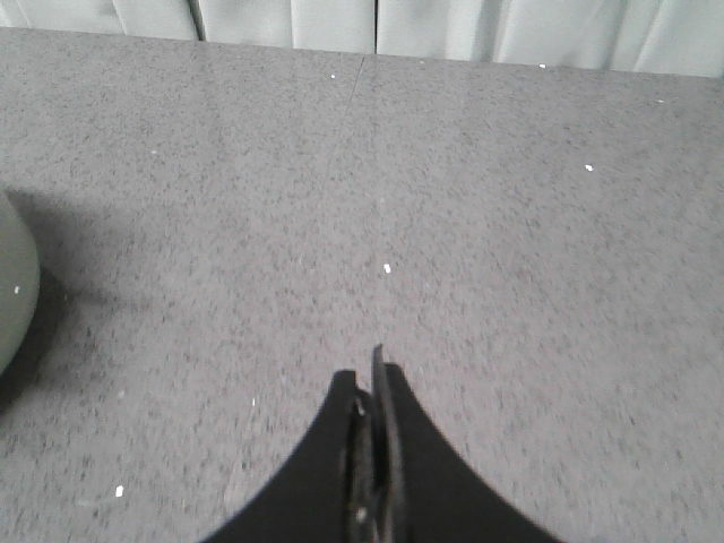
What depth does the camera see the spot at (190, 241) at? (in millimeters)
About 417 mm.

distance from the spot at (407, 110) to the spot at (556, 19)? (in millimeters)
About 170 mm.

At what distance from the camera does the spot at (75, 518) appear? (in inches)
About 11.2 in.

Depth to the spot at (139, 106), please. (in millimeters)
About 539 mm.

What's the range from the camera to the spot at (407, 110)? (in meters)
About 0.533 m.

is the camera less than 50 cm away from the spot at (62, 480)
Yes.

